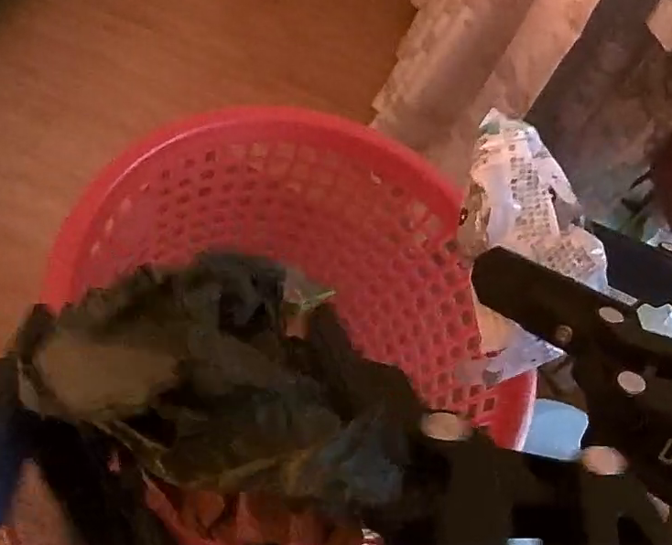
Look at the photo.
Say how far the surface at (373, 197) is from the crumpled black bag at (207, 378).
20.9 cm
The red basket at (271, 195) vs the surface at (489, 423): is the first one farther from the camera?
yes
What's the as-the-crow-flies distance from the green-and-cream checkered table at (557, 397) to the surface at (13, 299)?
I don't see the green-and-cream checkered table anywhere in the frame.
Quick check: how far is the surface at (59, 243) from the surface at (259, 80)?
92.8 cm
